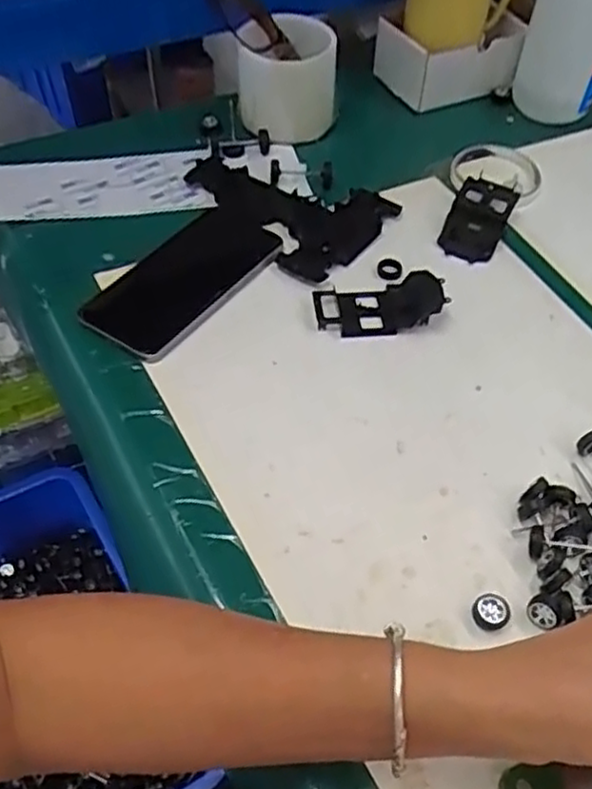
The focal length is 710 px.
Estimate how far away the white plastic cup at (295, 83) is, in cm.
63.1
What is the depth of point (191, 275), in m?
0.536
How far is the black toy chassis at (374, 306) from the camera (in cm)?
52.7
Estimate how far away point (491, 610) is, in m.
0.399
